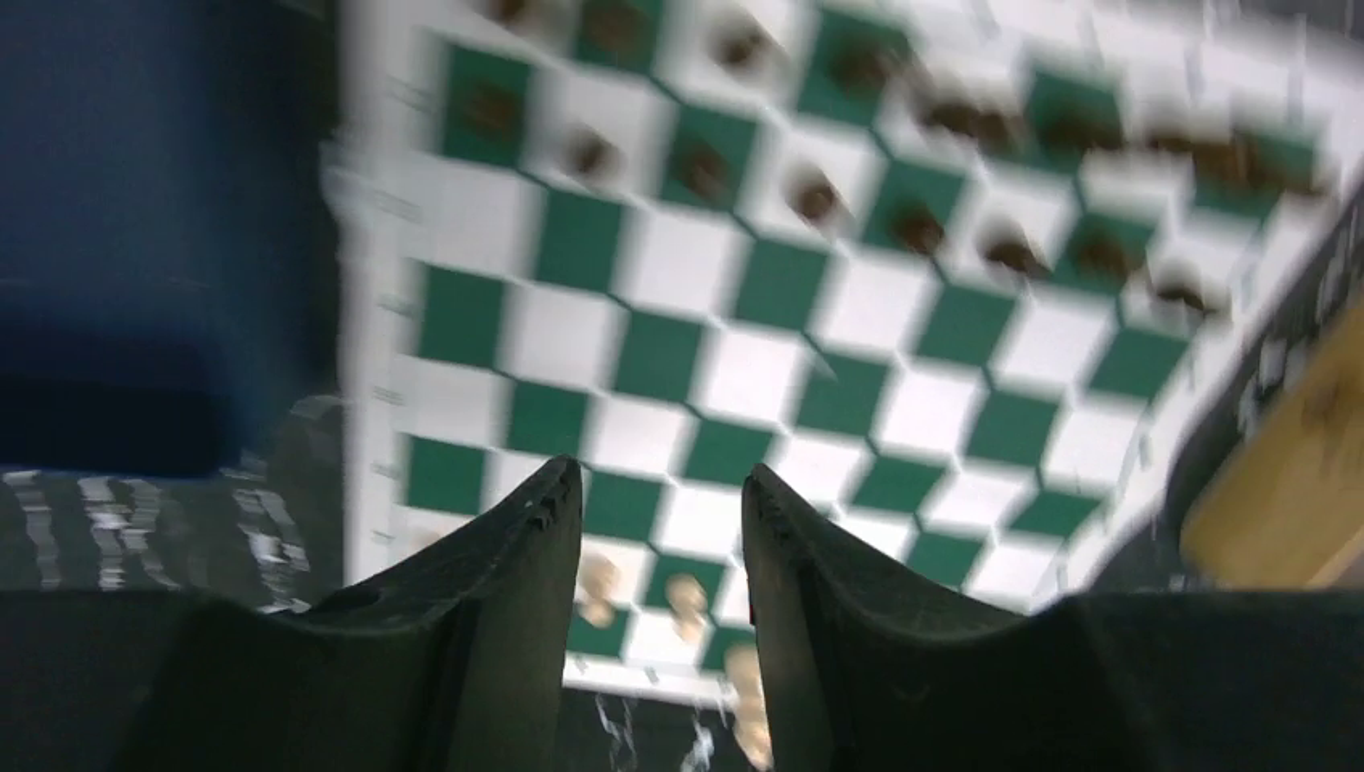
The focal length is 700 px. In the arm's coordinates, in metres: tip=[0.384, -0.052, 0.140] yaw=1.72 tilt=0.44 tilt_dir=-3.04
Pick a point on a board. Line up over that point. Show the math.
Board: at (674, 333)
Where the gripper would land: (656, 306)
Error right in the picture ≈ 0.006 m
Error up in the picture ≈ -0.011 m
Picture right, in the arm's axes = (cos(yaw), sin(yaw)) = (cos(1.72), sin(1.72)) = (-0.149, 0.989)
Picture up, in the arm's axes = (-sin(yaw), cos(yaw)) = (-0.989, -0.149)
Move = error right * picture right + error up * picture up = 0.006 * (-0.149, 0.989) + (-0.011) * (-0.989, -0.149) = (0.010, 0.008) m
New position = tip + move = (0.384, -0.052) + (0.010, 0.008) = (0.394, -0.044) m
Distance to move = sqrt(0.010^2 + 0.008^2) = 0.013 m
Already lined up (within 0.02 m)? 0.013 < 0.02, so yes
